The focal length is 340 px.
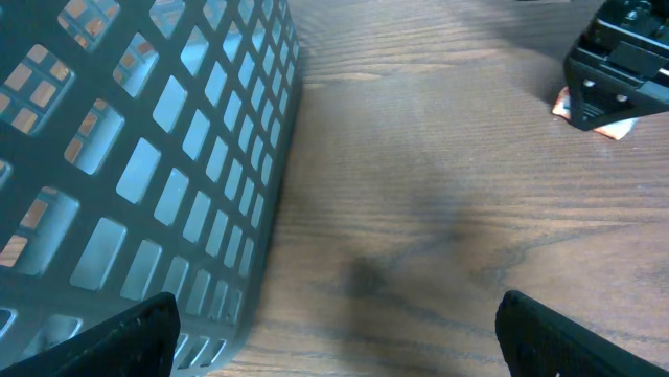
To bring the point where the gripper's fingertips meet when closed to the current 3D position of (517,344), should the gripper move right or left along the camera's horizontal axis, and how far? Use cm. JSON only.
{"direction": "right", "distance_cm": 4.6}

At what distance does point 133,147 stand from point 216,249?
80mm

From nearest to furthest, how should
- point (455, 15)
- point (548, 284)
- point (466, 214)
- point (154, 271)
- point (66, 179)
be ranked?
point (66, 179), point (154, 271), point (548, 284), point (466, 214), point (455, 15)

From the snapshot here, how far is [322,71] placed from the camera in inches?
14.85

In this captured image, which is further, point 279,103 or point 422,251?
point 279,103

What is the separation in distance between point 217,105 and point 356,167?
0.148m

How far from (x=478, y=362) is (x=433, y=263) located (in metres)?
0.069

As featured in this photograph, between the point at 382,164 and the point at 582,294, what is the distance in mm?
170

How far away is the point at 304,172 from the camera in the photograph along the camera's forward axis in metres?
0.315

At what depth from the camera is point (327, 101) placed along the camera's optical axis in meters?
0.352

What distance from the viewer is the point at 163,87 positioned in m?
0.145

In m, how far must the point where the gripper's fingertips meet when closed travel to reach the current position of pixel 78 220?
0.085

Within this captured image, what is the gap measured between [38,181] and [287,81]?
232mm

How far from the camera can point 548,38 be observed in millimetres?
325

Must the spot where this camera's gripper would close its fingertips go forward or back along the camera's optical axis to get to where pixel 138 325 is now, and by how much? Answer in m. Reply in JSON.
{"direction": "back", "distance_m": 0.017}

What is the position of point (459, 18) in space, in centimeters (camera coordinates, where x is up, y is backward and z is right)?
(18.7, -37.0, 13.5)

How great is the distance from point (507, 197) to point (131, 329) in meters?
0.257

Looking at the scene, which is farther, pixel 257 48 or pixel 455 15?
pixel 455 15

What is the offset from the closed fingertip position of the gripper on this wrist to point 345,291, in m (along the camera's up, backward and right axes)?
(-0.043, -0.158, 0.007)

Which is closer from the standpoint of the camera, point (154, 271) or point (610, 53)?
point (154, 271)

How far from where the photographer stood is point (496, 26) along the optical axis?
0.350 metres

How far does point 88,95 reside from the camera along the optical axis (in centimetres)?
11.0

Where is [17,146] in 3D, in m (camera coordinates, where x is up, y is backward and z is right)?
(0.011, -0.089, -0.085)

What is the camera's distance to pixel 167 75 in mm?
147

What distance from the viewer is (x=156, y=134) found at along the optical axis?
0.141 m

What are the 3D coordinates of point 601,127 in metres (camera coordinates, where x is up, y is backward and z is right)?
(0.048, -0.259, 0.204)

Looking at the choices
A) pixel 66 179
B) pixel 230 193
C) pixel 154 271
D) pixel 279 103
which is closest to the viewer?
pixel 66 179
